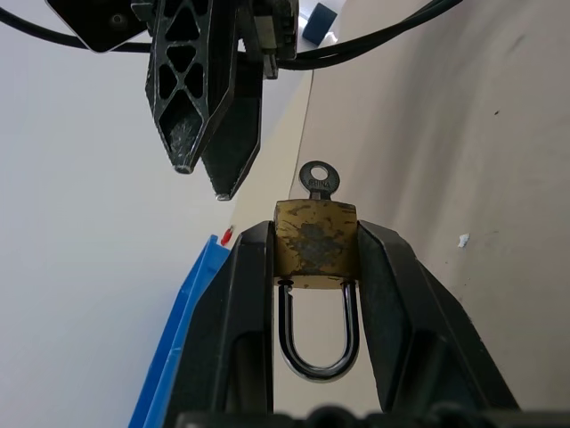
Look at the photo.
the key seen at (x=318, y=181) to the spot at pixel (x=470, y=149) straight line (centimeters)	9.1
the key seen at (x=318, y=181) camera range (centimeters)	10.8
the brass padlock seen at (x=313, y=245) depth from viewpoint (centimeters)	8.9
